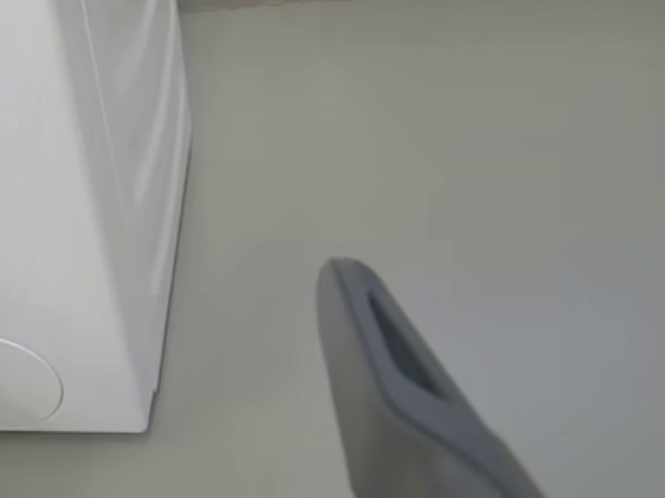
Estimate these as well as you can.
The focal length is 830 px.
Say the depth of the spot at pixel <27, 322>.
506 millimetres
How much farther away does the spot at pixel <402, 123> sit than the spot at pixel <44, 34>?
542 millimetres
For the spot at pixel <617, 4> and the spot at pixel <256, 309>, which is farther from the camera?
the spot at pixel <617, 4>
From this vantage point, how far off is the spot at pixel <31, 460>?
593 millimetres
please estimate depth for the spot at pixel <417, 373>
96 millimetres
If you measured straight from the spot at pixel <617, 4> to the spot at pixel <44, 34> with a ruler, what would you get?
893 millimetres
